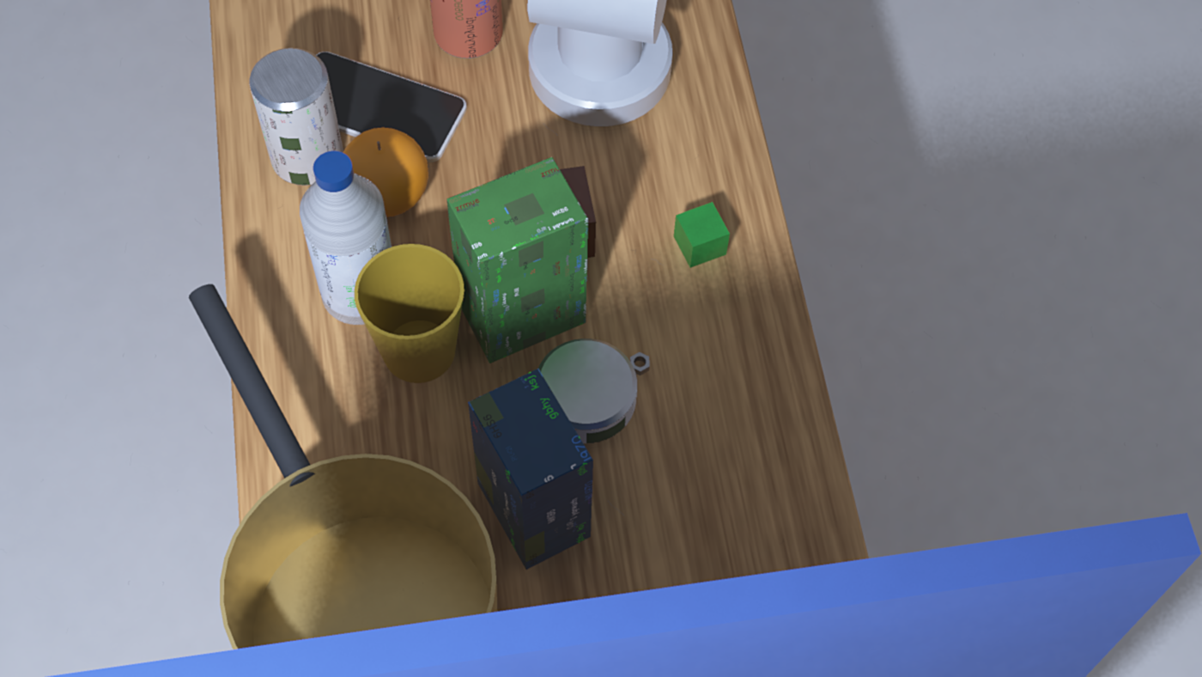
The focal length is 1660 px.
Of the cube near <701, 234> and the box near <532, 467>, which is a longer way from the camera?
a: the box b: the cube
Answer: b
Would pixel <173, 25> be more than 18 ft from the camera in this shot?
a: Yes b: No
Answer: b
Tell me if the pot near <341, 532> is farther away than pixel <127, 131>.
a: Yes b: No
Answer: b
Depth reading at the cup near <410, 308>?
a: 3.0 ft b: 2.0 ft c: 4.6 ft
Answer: c
